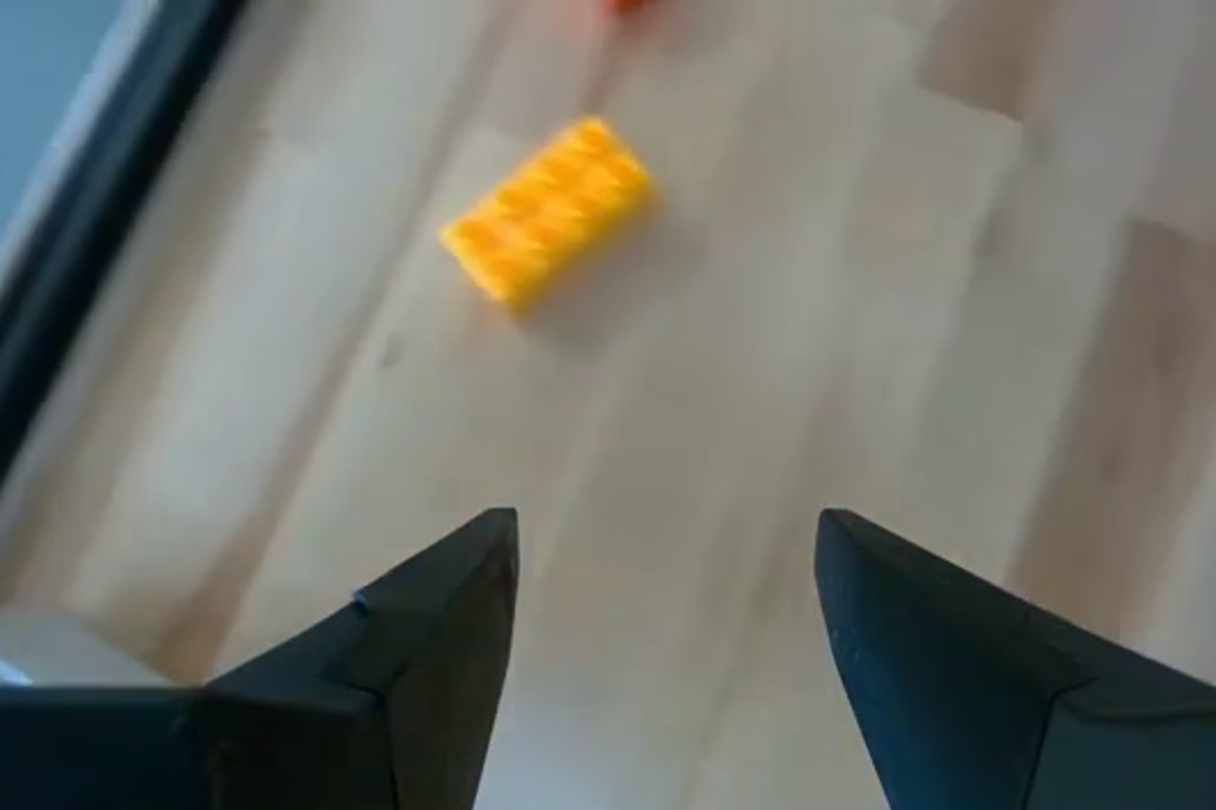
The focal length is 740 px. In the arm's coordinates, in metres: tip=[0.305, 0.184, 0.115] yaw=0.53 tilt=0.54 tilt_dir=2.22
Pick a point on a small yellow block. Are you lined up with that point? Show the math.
Small yellow block: at (578, 186)
Spot straight below the gripper: (677, 553)
Error right in the picture ≈ -0.029 m
Error up in the picture ≈ 0.115 m
Picture right, in the arm's axes = (cos(yaw), sin(yaw)) = (cos(0.53), sin(0.53)) = (0.863, 0.506)
Picture up, in the arm's axes = (-sin(yaw), cos(yaw)) = (-0.506, 0.863)
Move = error right · picture right + error up · picture up = -0.029 · (0.863, 0.506) + 0.115 · (-0.506, 0.863) = (-0.083, 0.085) m
Target = tip + move = (0.305, 0.184) + (-0.083, 0.085) = (0.222, 0.269) m
Distance to move = √((-0.083)² + 0.085²) = 0.119 m
Lined up (within 0.02 m)? 0.119 ≥ 0.02, so no
